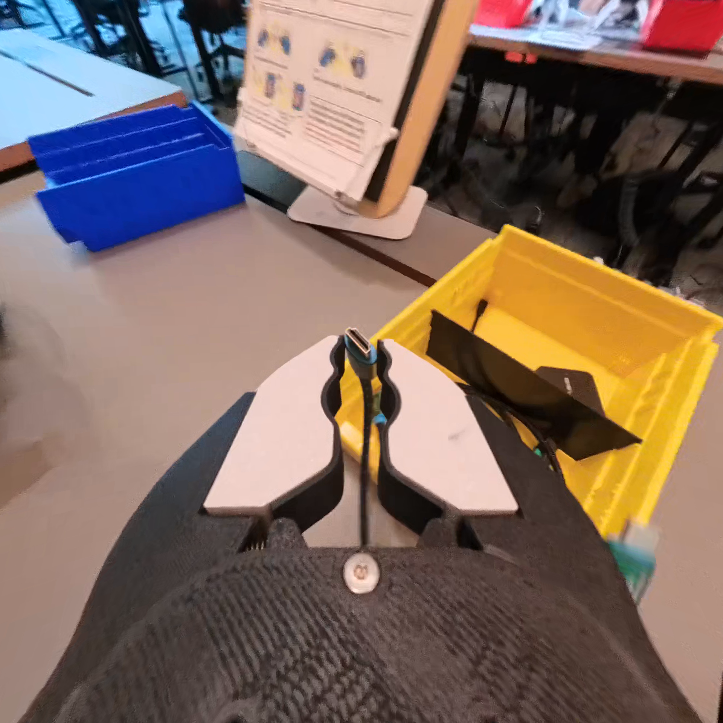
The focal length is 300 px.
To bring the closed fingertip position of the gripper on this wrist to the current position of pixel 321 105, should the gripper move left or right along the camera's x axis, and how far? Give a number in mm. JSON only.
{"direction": "left", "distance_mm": 50}

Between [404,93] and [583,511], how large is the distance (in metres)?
0.402

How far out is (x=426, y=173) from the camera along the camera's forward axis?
76.72 inches

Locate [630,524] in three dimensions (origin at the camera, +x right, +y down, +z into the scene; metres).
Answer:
(0.163, 0.099, 0.184)

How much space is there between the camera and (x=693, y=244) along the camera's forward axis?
151.9 cm

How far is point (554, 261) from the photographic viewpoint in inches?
12.93

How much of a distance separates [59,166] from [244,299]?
1.510ft

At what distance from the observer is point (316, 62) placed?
1.212ft

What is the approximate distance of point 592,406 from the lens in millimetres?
313

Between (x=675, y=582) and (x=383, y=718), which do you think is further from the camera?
(x=675, y=582)

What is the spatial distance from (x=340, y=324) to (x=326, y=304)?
0.137 ft

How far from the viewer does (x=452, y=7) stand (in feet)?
0.900

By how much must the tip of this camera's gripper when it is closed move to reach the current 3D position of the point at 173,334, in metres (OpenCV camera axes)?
(-0.247, -0.027, 0.253)

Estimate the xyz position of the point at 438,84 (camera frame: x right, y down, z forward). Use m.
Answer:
(0.075, -0.273, 0.299)

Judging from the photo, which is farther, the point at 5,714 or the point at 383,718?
the point at 5,714

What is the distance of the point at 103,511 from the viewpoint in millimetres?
282

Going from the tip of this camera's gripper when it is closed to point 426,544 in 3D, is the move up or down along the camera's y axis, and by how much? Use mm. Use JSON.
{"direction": "down", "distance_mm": 42}

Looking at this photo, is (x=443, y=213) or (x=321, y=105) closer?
(x=321, y=105)

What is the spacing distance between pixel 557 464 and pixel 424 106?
377 mm

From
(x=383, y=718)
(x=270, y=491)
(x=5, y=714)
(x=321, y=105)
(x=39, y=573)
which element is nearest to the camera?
(x=383, y=718)

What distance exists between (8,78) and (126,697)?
5.020 feet

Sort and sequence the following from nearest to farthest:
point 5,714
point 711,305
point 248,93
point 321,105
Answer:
point 5,714
point 321,105
point 248,93
point 711,305

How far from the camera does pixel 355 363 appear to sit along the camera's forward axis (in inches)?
5.26

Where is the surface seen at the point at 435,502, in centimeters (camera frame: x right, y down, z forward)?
(1.6, 3.0, 6.5)

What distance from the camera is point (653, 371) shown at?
297 mm

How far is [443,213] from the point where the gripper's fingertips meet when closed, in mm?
491

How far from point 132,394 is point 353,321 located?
0.902 ft
